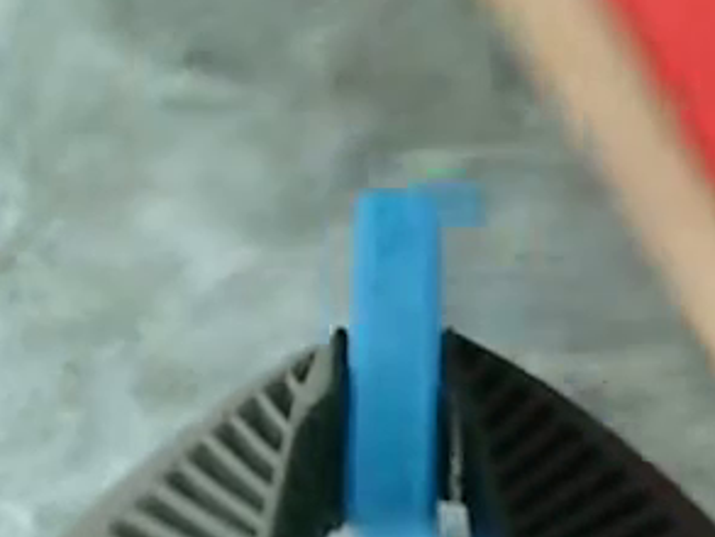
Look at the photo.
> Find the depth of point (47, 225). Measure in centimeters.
13
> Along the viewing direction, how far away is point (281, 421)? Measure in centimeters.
11
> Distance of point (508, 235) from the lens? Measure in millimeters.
127
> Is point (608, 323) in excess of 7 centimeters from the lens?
Yes.
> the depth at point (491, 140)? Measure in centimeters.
12
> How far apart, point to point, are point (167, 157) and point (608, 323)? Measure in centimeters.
5
